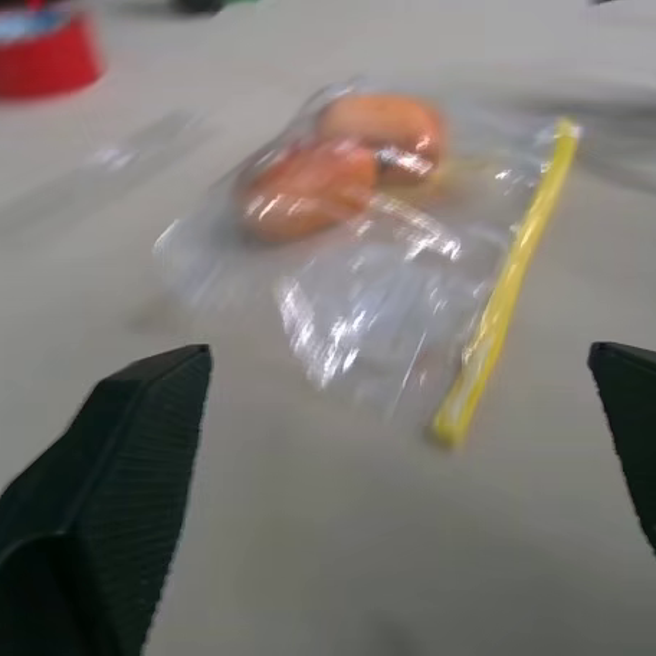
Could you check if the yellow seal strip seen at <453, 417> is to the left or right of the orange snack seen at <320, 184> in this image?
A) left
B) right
B
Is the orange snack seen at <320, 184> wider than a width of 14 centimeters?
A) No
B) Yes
A
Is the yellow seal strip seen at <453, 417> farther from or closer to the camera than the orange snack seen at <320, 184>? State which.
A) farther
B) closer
B
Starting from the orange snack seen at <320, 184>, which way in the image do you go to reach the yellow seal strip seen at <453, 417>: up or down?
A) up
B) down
B
